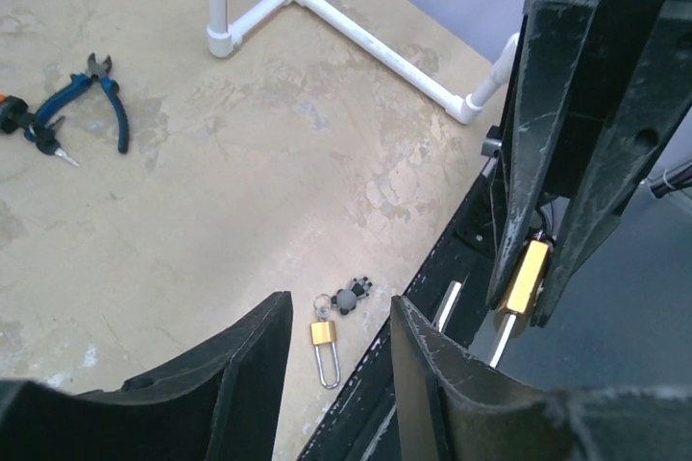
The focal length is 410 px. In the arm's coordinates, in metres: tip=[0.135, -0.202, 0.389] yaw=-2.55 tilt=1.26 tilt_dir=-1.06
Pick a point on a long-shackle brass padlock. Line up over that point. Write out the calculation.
Long-shackle brass padlock: pixel (323, 328)
Where the gripper would land: (273, 379)
Gap right in the picture ~ 0.055 m
Gap up in the picture ~ 0.061 m
Picture right, in the arm's axes = (cos(yaw), sin(yaw)) = (cos(-2.55), sin(-2.55)) = (-0.830, -0.558)
Picture up, in the arm's axes = (-sin(yaw), cos(yaw)) = (0.558, -0.830)
Move = gap right * picture right + gap up * picture up = 0.055 * (-0.830, -0.558) + 0.061 * (0.558, -0.830) = (-0.012, -0.081) m
New position = tip + move = (0.135, -0.202) + (-0.012, -0.081) = (0.123, -0.283) m
Distance to move = sqrt((-0.012)**2 + (-0.081)**2) = 0.082 m
Already lined up (within 0.02 m)? 0.082 >= 0.02, so no
